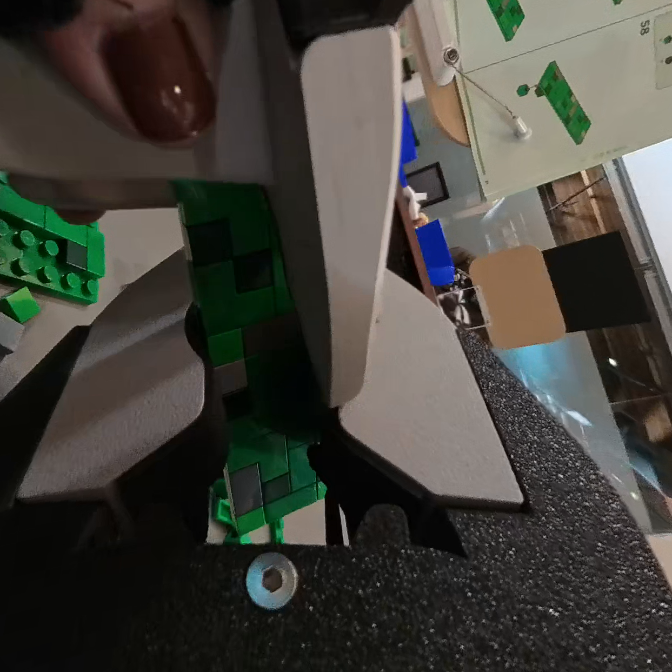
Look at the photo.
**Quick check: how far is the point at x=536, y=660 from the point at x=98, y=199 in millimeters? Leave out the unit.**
92

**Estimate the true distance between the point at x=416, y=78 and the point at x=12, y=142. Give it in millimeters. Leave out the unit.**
4213

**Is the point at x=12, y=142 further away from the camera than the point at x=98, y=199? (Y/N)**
N

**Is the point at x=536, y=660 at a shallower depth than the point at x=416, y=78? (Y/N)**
Y

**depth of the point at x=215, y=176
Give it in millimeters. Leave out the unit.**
61

